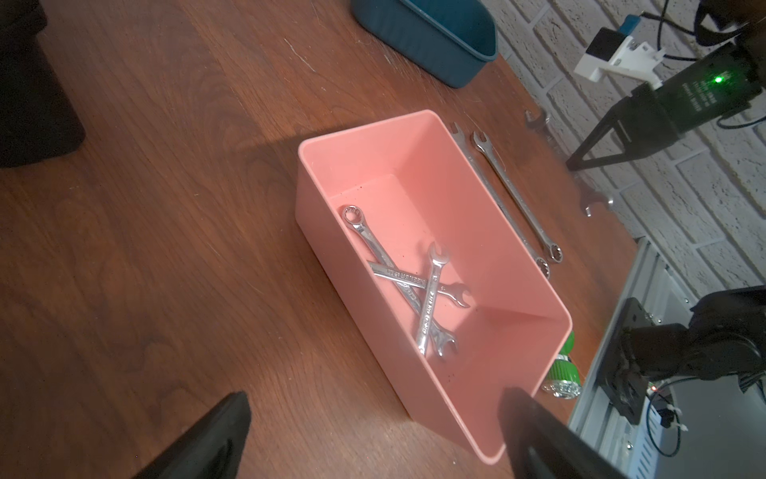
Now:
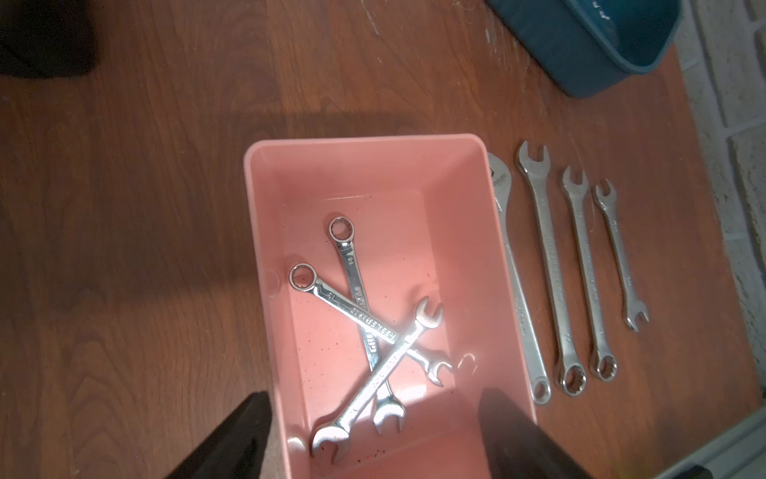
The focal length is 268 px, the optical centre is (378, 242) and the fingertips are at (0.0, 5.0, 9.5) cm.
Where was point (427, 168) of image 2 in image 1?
[397, 149]
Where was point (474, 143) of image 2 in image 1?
[430, 115]
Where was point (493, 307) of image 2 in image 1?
[488, 229]
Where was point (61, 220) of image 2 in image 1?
[100, 288]
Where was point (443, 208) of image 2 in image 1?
[418, 176]
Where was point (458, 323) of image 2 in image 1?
[460, 256]
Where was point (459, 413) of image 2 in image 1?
[490, 319]
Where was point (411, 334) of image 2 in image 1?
[435, 273]
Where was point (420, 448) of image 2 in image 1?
[478, 355]
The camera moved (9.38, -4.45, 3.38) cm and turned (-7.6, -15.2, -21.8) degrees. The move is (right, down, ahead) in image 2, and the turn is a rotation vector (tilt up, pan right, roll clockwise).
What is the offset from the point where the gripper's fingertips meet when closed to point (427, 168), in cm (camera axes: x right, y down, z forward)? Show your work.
Same point in image 1: (397, 149)
Lens distortion: small
Corrected for the turn = (397, 149) rotated by (7.6, 15.2, 21.8) degrees = (520, 129)
Disparity in x = 520 - 427 = 93 px
Pixels from centre = 520 - 378 = 142 px
Depth = (focal length × move right - pixels from centre × move ahead) / disparity = (268 × 9.38 - 142 × 3.38) / 93 = (2513.84 - 479.96) / 93 = 2033.88 / 93 = 21.9 cm
Right of the camera ≈ 4.0 cm
Down from the camera ≈ -5.6 cm
From the fingertips = (right, down, depth) - fingertips = (4.0, -5.6, 21.9) - (0.0, 5.0, 9.5) = (4.0, -10.6, 12.4) cm
Is that point where the fingertips would close? no
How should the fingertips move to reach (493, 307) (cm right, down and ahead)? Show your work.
Same point in image 1: (488, 229)
Lens distortion: small
Corrected for the turn = (488, 229) rotated by (7.6, 15.2, 21.8) degrees = (586, 253)
Disparity in x = 586 - 493 = 93 px
Pixels from centre = 586 - 378 = 208 px
Depth = (focal length × move right - pixels from centre × move ahead) / disparity = (268 × 9.38 - 208 × 3.38) / 93 = (2513.84 - 703.04) / 93 = 1810.8 / 93 = 19.5 cm
Right of the camera ≈ 8.4 cm
Down from the camera ≈ 4.4 cm
From the fingertips = (right, down, depth) - fingertips = (8.4, 4.4, 19.5) - (0.0, 5.0, 9.5) = (8.4, -0.6, 10.0) cm
Is that point where the fingertips would close? no
